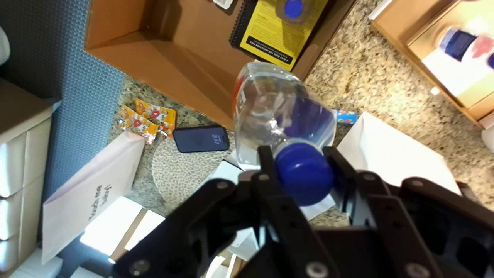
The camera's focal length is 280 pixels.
**Question:** Give the true size of the phone seen at (201, 139) along its longest axis.
**Answer:** 6in.

**Question:** If you stretched a string from the phone seen at (201, 139) straight to the yellow book seen at (270, 33), how long would it be?
**Answer:** 12in.

